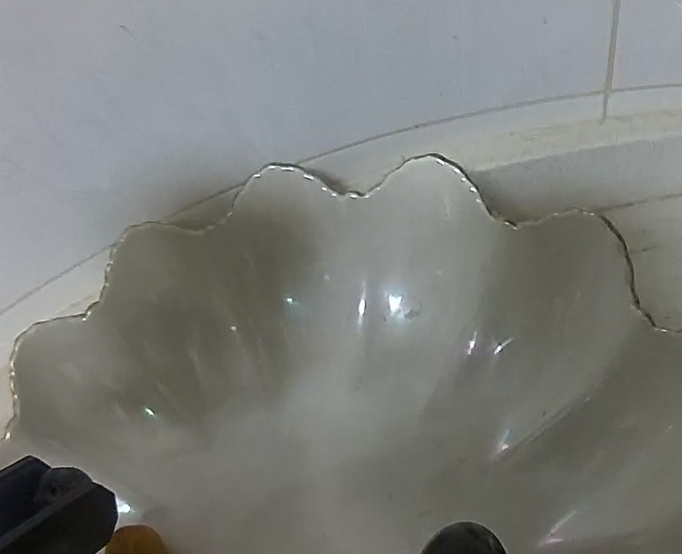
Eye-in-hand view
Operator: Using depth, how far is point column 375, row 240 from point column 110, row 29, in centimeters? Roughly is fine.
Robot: 13
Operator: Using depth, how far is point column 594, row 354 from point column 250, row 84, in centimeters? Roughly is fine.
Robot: 16
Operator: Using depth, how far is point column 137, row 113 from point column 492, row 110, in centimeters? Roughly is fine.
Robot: 14
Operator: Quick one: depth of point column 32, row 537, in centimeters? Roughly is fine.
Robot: 10
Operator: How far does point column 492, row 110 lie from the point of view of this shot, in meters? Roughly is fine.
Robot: 0.22
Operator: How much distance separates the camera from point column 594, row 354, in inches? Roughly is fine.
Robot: 6
